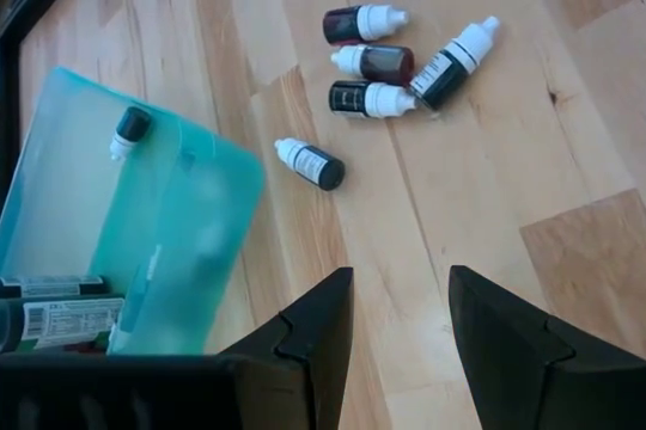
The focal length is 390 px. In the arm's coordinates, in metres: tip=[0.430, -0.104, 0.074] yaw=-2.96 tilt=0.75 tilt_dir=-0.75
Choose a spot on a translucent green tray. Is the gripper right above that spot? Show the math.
Translucent green tray: at (139, 220)
Spot straight below the gripper: (476, 294)
Offset right in the picture ≈ -0.268 m
Offset up in the picture ≈ 0.063 m
Picture right, in the arm's axes = (cos(yaw), sin(yaw)) = (cos(-2.96), sin(-2.96)) = (-0.984, -0.181)
Picture up, in the arm's axes = (-sin(yaw), cos(yaw)) = (0.181, -0.984)
Move = offset right × picture right + offset up × picture up = -0.268 × (-0.984, -0.181) + 0.063 × (0.181, -0.984) = (0.275, -0.013) m
Target = tip + move = (0.430, -0.104) + (0.275, -0.013) = (0.705, -0.117) m
Length of the move = √(0.275² + (-0.013)²) = 0.275 m
Lined up (within 0.02 m)? 0.275 ≥ 0.02, so no
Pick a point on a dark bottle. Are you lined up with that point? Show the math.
Dark bottle: at (381, 63)
Spot straight below the gripper: (476, 294)
Offset right in the picture ≈ -0.034 m
Offset up in the picture ≈ 0.115 m
Picture right, in the arm's axes = (cos(yaw), sin(yaw)) = (cos(-2.96), sin(-2.96)) = (-0.984, -0.181)
Picture up, in the arm's axes = (-sin(yaw), cos(yaw)) = (0.181, -0.984)
Move = offset right × picture right + offset up × picture up = -0.034 × (-0.984, -0.181) + 0.115 × (0.181, -0.984) = (0.054, -0.107) m
Target = tip + move = (0.430, -0.104) + (0.054, -0.107) = (0.484, -0.211) m
Length of the move = √(0.054² + (-0.107)²) = 0.120 m
Lined up (within 0.02 m)? 0.120 ≥ 0.02, so no
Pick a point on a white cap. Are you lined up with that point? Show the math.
White cap: at (381, 18)
Spot straight below the gripper: (476, 294)
Offset right in the picture ≈ -0.034 m
Offset up in the picture ≈ 0.142 m
Picture right, in the arm's axes = (cos(yaw), sin(yaw)) = (cos(-2.96), sin(-2.96)) = (-0.984, -0.181)
Picture up, in the arm's axes = (-sin(yaw), cos(yaw)) = (0.181, -0.984)
Move = offset right × picture right + offset up × picture up = -0.034 × (-0.984, -0.181) + 0.142 × (0.181, -0.984) = (0.059, -0.134) m
Target = tip + move = (0.430, -0.104) + (0.059, -0.134) = (0.489, -0.238) m
Length of the move = √(0.059² + (-0.134)²) = 0.146 m
Lined up (within 0.02 m)? 0.146 ≥ 0.02, so no
